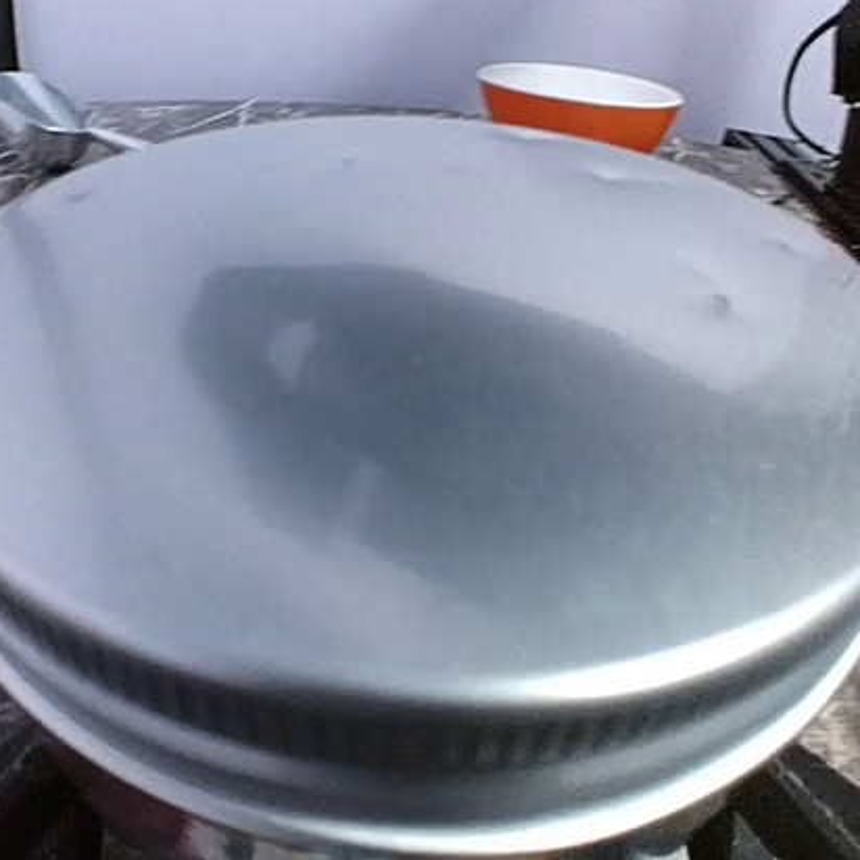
Estimate the left/right move needed to align the gripper with the metal scoop at pixel x=32, y=115. Measure in m. Use a full sentence.
Answer:
The TCP must translate sideways to align with the metal scoop at pixel x=32, y=115, by 0.209 m left.
By how much should the gripper move forward to bring its tips level with the metal scoop at pixel x=32, y=115, in m? Use a full sentence.
Answer:
Depth-wise, along the approach, the metal scoop at pixel x=32, y=115 lies in front of the fingers by 0.341 m.
offset fingertips→the silver lid at pixel x=408, y=424, gripper frame, all three axes
Measure in m. Use a full sentence.
Answer:
Expressed in the hand's own frame, the displacement to the silver lid at pixel x=408, y=424 is 0.000 m right, 0.062 m up and 0.017 m back.
